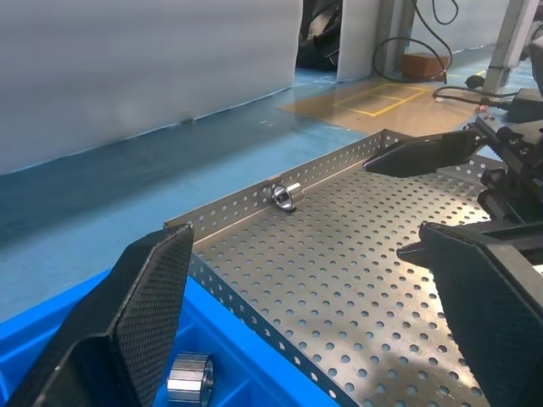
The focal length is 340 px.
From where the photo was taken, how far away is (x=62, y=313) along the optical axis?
214mm

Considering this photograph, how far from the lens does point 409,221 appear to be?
38.1 cm

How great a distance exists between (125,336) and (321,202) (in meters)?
0.371

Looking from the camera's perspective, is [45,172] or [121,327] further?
[45,172]

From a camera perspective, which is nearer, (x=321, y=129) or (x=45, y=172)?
(x=45, y=172)

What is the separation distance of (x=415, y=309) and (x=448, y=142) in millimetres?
144

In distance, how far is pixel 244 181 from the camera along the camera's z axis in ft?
1.543

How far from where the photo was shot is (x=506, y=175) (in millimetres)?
185

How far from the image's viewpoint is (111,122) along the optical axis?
1.883 ft

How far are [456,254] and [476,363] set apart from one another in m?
0.026

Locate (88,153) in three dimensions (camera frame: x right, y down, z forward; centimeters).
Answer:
(-31.5, -8.9, 56.2)

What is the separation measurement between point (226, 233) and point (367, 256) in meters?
0.152

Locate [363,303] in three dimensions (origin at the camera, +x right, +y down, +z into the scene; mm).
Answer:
(77, 84, 279)

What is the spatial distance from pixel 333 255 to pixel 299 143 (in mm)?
300

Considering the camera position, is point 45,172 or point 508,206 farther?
point 45,172

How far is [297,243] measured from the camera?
13.77 inches

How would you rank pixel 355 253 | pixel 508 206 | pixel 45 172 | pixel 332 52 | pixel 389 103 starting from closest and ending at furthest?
pixel 508 206, pixel 355 253, pixel 45 172, pixel 389 103, pixel 332 52

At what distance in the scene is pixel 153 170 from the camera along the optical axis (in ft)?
1.660

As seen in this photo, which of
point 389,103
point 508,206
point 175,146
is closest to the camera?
point 508,206

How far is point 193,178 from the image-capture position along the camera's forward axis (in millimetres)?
480

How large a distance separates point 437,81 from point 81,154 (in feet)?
3.107

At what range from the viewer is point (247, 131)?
644 mm

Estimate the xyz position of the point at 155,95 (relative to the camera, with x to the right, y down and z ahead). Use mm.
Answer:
(-218, -206, 613)
